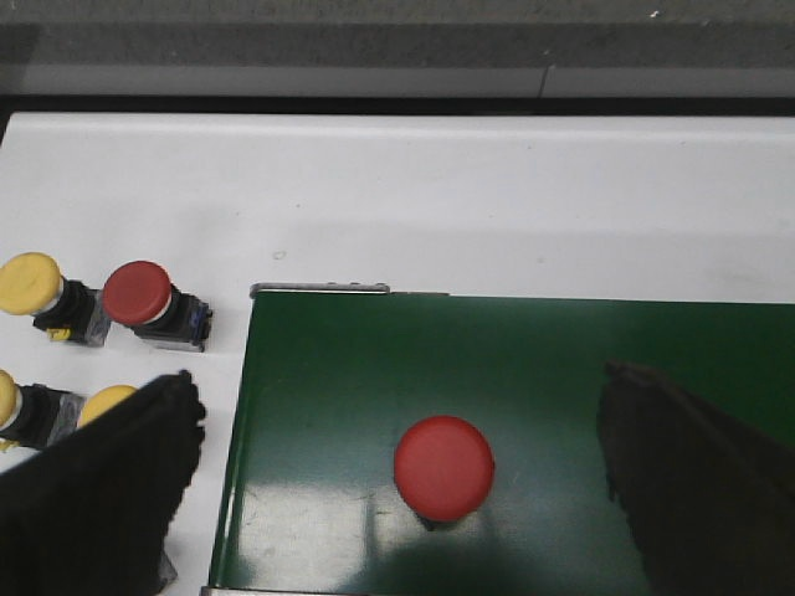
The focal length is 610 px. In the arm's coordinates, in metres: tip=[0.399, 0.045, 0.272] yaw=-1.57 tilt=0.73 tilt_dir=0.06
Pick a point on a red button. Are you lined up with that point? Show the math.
Red button: pixel (442, 453)
Going straight down, the gripper lands at: (402, 483)
Gap right in the picture ~ 0.016 m
Gap up in the picture ~ 0.013 m
Picture right, in the arm's axes = (cos(yaw), sin(yaw)) = (cos(-1.57), sin(-1.57)) = (0.001, -1.000)
Picture up, in the arm's axes = (-sin(yaw), cos(yaw)) = (1.000, 0.001)
Move = gap right * picture right + gap up * picture up = 0.016 * (0.001, -1.000) + 0.013 * (1.000, 0.001) = (0.013, -0.016) m
Target = tip + move = (0.399, 0.045) + (0.013, -0.016) = (0.412, 0.029) m
Length of the move = sqrt(0.013**2 + (-0.016)**2) = 0.021 m
Lined up (within 0.02 m)? 0.021 >= 0.02, so no
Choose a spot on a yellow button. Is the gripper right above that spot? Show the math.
Yellow button: pixel (31, 273)
Going straight down, the gripper lands at: (402, 483)
Gap right in the picture ~ -0.211 m
Gap up in the picture ~ 0.109 m
Picture right, in the arm's axes = (cos(yaw), sin(yaw)) = (cos(-1.57), sin(-1.57)) = (0.001, -1.000)
Picture up, in the arm's axes = (-sin(yaw), cos(yaw)) = (1.000, 0.001)
Move = gap right * picture right + gap up * picture up = -0.211 * (0.001, -1.000) + 0.109 * (1.000, 0.001) = (0.109, 0.211) m
Target = tip + move = (0.399, 0.045) + (0.109, 0.211) = (0.508, 0.256) m
Length of the move = sqrt(0.109**2 + 0.211**2) = 0.237 m
Lined up (within 0.02 m)? 0.237 >= 0.02, so no
